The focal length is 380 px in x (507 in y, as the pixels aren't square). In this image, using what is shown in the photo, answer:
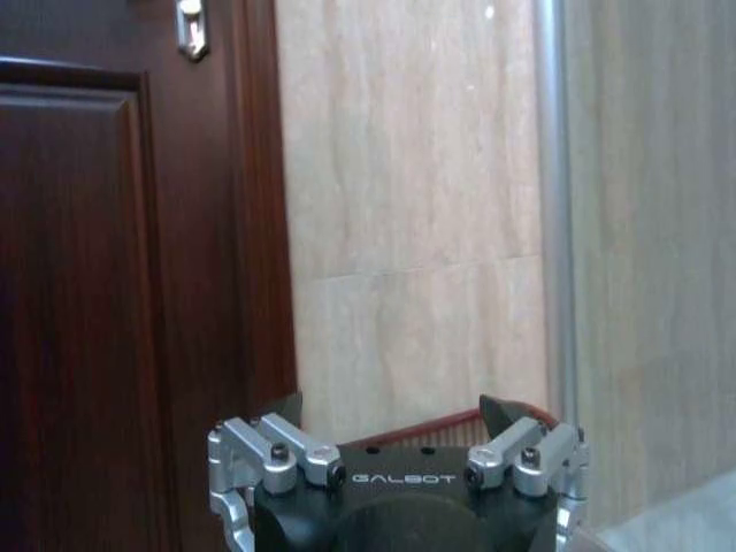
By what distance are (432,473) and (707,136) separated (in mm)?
1121

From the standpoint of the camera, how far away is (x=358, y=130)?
1.972 ft

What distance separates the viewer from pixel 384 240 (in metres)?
0.618

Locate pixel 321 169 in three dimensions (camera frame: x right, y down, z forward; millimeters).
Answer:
(-80, -127, 583)

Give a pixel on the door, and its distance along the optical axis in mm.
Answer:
(116, 289), 582 mm

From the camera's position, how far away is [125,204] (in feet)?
1.910

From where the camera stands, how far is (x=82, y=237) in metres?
0.565

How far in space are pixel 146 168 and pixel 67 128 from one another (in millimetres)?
109

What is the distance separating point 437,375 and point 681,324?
63.5 centimetres

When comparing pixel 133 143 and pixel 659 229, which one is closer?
pixel 133 143

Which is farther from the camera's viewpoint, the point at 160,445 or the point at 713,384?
the point at 713,384

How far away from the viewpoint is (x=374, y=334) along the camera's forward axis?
0.614m

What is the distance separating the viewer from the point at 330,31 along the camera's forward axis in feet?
1.918

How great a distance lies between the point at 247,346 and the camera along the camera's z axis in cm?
56.3

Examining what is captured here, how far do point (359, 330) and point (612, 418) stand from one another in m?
0.576

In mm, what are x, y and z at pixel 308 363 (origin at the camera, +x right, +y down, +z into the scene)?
(-99, 97, 580)

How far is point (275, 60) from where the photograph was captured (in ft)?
1.787

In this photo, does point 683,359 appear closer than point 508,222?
No
